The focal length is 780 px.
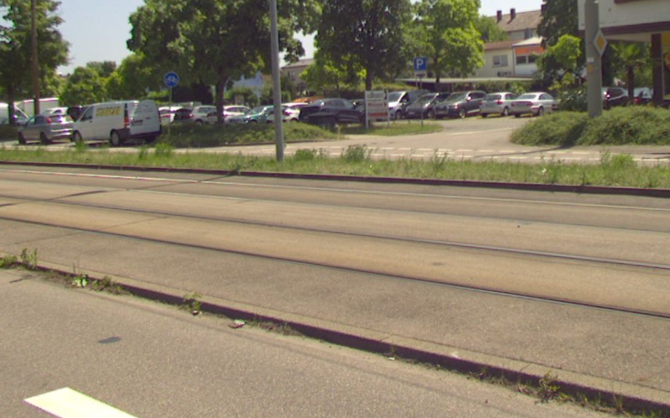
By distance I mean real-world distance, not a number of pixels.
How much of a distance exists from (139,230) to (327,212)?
2493 millimetres

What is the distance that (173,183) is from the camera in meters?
16.3

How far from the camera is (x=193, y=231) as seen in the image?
9.89m

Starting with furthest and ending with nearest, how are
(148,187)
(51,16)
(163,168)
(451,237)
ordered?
(51,16)
(163,168)
(148,187)
(451,237)

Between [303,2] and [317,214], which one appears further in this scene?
[303,2]

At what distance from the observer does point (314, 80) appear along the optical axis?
62913 millimetres

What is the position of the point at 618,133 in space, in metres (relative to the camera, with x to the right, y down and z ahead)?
(7.67, -1.97, 20.76)

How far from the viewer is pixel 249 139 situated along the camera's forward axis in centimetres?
3023

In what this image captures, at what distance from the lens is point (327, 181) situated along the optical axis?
14526mm

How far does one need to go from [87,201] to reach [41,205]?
0.74 metres

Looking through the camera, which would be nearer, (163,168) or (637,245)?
(637,245)

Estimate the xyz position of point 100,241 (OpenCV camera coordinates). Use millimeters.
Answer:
(-2747, 360, 9377)

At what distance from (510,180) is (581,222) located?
320cm

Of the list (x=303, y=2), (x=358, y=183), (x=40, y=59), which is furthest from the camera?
(x=40, y=59)

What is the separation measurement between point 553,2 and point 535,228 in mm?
50283

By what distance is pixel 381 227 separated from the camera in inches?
372

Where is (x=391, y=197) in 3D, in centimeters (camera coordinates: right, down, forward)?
(89, -19, 1221)

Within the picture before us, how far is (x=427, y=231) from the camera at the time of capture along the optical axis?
29.4 feet

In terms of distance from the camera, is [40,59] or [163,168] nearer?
[163,168]

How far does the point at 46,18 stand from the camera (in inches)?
1885

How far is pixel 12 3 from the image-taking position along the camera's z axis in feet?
151

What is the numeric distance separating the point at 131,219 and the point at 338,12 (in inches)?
1006

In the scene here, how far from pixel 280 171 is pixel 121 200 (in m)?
3.47
